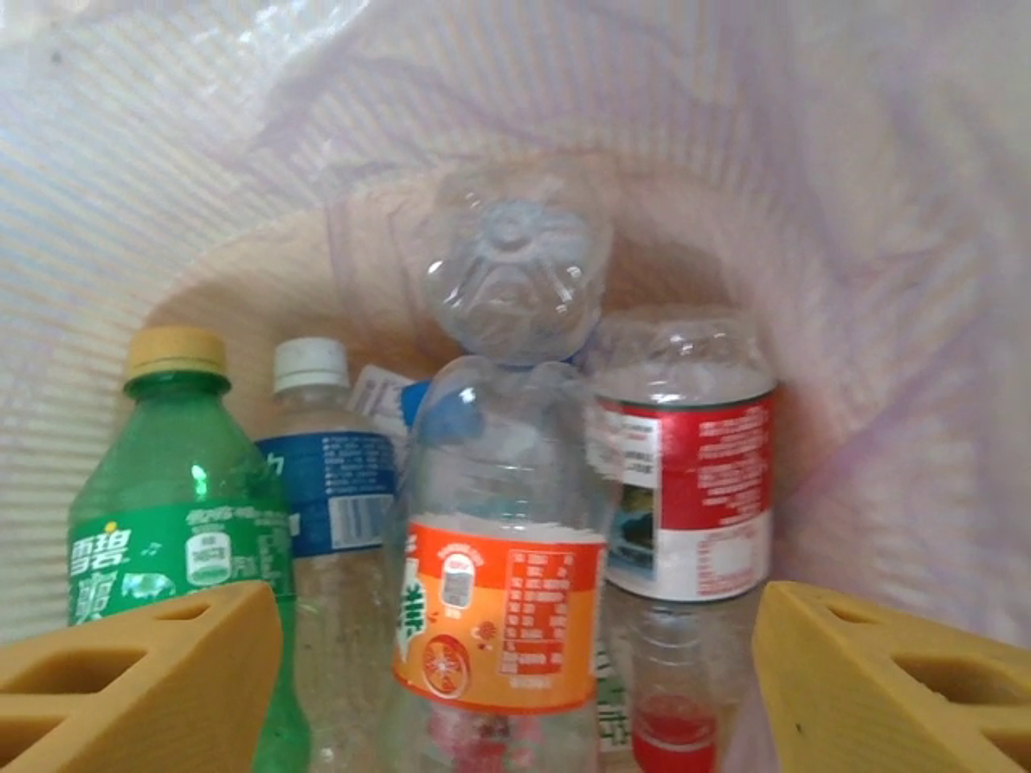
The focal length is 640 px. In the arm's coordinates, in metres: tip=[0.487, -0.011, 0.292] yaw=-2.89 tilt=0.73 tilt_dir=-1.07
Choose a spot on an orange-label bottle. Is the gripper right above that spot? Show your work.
Orange-label bottle: at (498, 532)
Going straight down, the gripper lands at: (579, 580)
Gap right in the image ≈ -0.019 m
Gap up in the image ≈ 0.012 m
Image right, in the arm's axes = (cos(yaw), sin(yaw)) = (cos(-2.89), sin(-2.89)) = (-0.969, -0.249)
Image up, in the arm's axes = (-sin(yaw), cos(yaw)) = (0.249, -0.969)
Move = gap right · image right + gap up · image up = -0.019 · (-0.969, -0.249) + 0.012 · (0.249, -0.969) = (0.021, -0.007) m
Goal = tip + move = (0.487, -0.011) + (0.021, -0.007) = (0.508, -0.018) m
Distance to move = √(0.021² + (-0.007)²) = 0.022 m
Lined up (within 0.02 m)? 0.022 ≥ 0.02, so no
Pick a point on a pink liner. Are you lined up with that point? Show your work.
Pink liner: at (838, 194)
Going straight down, the gripper lands at: (579, 580)
Gap right in the image ≈ 0.057 m
Gap up in the image ≈ 0.073 m
Image right, in the arm's axes = (cos(yaw), sin(yaw)) = (cos(-2.89), sin(-2.89)) = (-0.969, -0.249)
Image up, in the arm's axes = (-sin(yaw), cos(yaw)) = (0.249, -0.969)
Move = gap right · image right + gap up · image up = 0.057 · (-0.969, -0.249) + 0.073 · (0.249, -0.969) = (-0.037, -0.085) m
Goal = tip + move = (0.487, -0.011) + (-0.037, -0.085) = (0.450, -0.096) m
Distance to move = √((-0.037)² + (-0.085)²) = 0.093 m
Lined up (within 0.02 m)? 0.093 ≥ 0.02, so no
